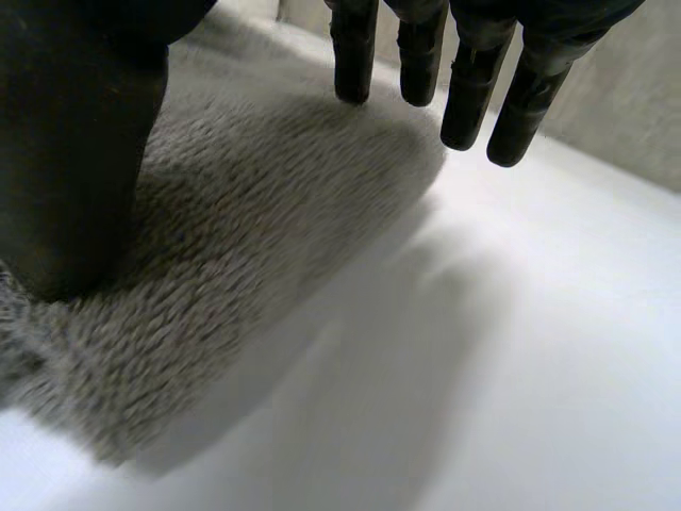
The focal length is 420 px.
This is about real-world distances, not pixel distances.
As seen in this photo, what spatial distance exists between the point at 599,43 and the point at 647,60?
0.06 metres

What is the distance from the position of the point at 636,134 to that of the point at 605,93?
2.47 inches

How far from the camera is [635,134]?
0.50 m

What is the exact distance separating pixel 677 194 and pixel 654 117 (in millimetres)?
93

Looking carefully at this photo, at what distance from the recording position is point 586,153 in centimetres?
53.5

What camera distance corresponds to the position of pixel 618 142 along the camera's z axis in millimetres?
514

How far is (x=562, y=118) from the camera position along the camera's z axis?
0.55 meters

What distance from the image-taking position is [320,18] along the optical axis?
763 mm

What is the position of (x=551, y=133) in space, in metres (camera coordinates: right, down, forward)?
(0.290, -0.160, 0.561)

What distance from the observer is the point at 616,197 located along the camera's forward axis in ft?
1.42

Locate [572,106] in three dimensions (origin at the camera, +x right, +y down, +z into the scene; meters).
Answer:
(0.305, -0.187, 0.537)

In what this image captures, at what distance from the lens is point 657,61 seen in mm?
472

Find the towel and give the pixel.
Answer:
(265,212)

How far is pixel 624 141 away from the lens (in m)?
0.51
